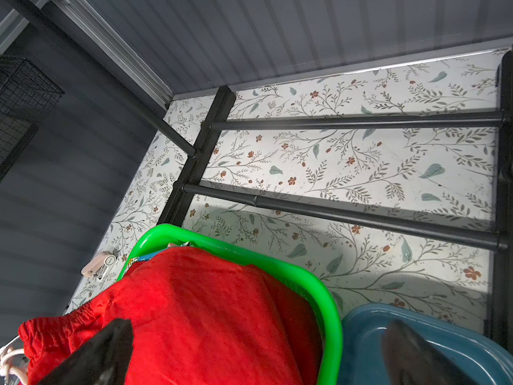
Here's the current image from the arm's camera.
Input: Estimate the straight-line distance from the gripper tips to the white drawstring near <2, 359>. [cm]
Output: 33 cm
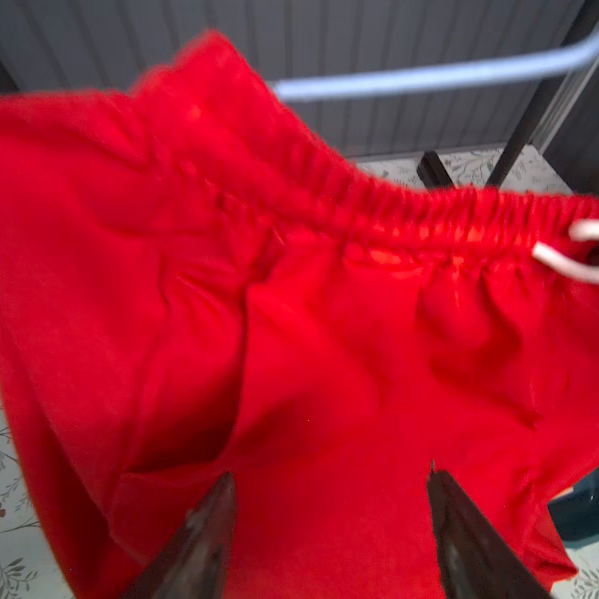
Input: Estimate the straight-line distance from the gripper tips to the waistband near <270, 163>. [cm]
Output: 10 cm
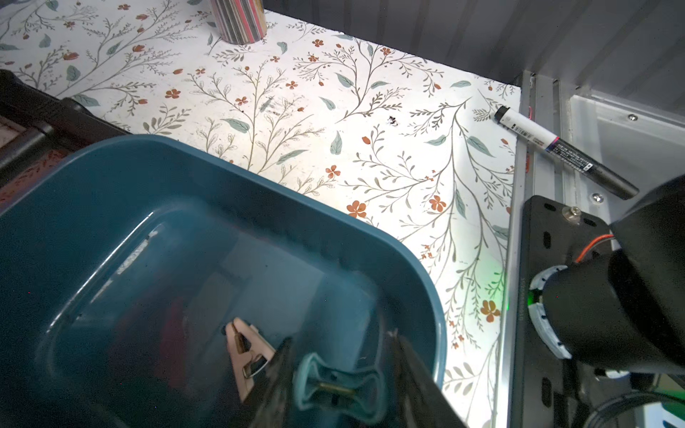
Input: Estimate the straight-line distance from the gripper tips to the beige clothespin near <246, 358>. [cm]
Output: 9 cm
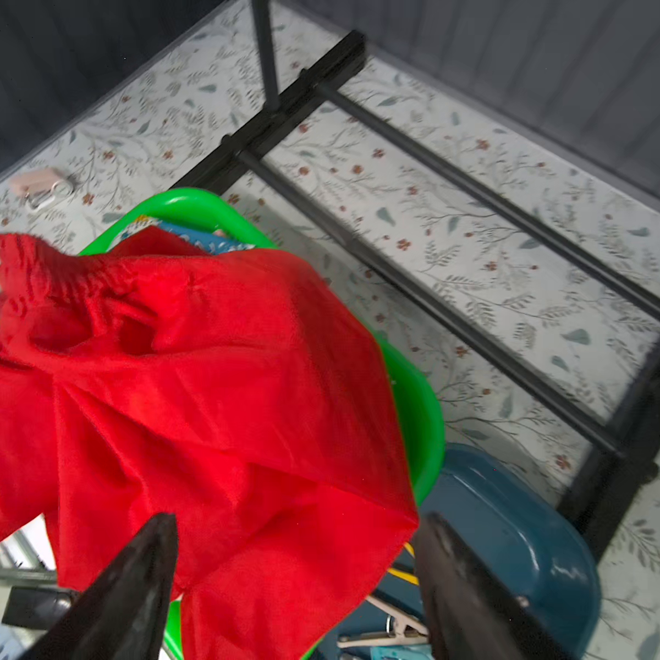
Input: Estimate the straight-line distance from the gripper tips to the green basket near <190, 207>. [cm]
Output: 36 cm
